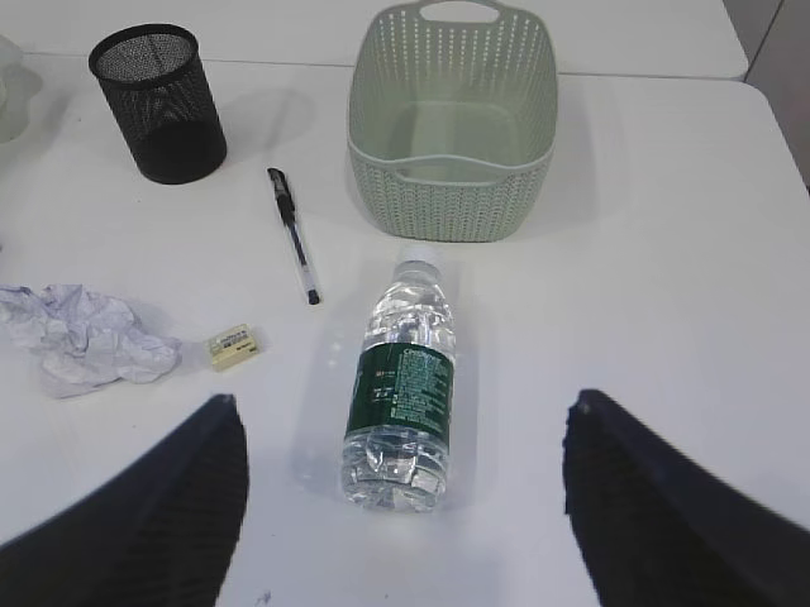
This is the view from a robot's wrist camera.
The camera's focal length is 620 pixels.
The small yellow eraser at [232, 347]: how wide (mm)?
30 millimetres
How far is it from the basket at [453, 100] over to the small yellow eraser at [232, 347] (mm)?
323 millimetres
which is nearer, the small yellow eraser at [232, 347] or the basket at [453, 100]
the small yellow eraser
